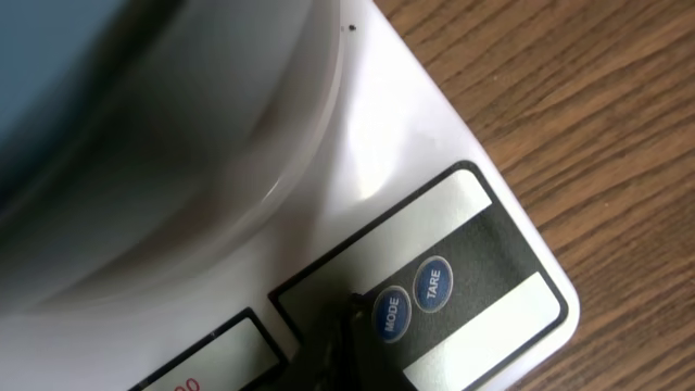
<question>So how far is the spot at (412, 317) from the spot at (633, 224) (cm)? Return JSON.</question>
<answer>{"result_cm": 8.5}</answer>
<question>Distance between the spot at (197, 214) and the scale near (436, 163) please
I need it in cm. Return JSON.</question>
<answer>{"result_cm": 6.6}</answer>
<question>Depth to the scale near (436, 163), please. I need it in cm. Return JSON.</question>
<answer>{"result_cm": 9.9}</answer>
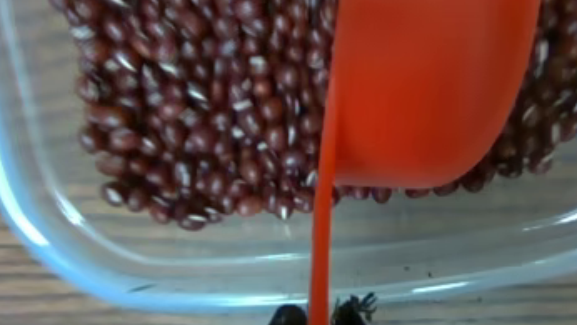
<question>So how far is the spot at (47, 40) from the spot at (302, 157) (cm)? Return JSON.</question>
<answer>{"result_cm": 11.2}</answer>
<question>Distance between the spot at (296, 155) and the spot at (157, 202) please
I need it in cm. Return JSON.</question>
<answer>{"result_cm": 4.0}</answer>
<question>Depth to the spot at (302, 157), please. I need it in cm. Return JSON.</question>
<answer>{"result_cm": 14.6}</answer>
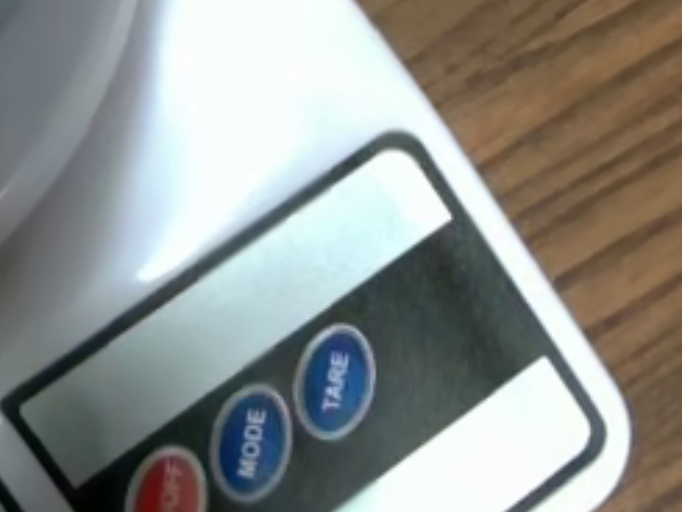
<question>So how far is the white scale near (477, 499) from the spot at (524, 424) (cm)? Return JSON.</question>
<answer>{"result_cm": 1.3}</answer>
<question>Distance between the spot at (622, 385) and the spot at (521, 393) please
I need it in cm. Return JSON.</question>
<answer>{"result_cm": 2.9}</answer>
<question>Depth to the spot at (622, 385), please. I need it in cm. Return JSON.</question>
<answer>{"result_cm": 15.4}</answer>
